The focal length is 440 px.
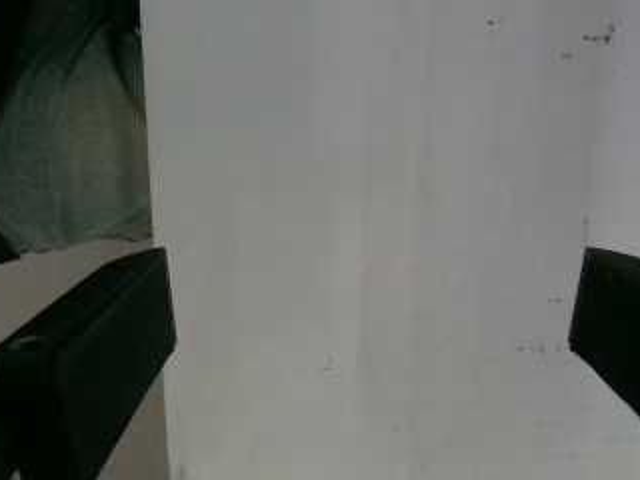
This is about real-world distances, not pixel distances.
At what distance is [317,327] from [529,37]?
188 millimetres

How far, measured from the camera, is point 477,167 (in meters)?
0.225

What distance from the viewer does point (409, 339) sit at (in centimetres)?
24.0

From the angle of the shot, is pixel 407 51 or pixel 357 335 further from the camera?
pixel 357 335

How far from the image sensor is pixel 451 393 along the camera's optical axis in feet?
0.787

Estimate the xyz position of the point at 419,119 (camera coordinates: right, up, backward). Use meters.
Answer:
(0.052, 0.063, -0.226)

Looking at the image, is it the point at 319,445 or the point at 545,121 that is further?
the point at 319,445

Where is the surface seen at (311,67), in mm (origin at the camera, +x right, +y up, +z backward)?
(-5, 92, -230)

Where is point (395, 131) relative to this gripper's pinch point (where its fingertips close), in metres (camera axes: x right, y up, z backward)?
(0.028, 0.064, -0.116)

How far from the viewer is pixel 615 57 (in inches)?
8.28

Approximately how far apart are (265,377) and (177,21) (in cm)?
20.4

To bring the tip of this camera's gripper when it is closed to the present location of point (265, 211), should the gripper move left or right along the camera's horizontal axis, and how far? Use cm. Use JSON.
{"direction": "left", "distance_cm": 4.2}

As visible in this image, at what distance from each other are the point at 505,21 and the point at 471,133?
0.057m

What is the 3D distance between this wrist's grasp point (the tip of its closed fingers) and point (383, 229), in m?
0.125

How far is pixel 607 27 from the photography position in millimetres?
209

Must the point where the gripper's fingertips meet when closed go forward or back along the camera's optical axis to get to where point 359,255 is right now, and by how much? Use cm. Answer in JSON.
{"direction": "forward", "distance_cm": 12.6}

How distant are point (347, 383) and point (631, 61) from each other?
22.3 centimetres

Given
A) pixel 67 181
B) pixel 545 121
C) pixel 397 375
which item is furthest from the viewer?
pixel 67 181

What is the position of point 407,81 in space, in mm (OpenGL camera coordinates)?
(45, 83, -225)

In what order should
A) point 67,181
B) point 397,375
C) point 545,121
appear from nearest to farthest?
1. point 545,121
2. point 397,375
3. point 67,181

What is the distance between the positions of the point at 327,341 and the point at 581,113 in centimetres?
17.9

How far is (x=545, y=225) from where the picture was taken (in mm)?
224

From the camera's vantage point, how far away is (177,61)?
23.9cm

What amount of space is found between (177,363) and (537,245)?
213 millimetres

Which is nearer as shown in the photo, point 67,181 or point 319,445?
point 319,445

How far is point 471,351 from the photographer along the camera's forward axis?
0.236 m

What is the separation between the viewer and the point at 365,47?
22.5cm
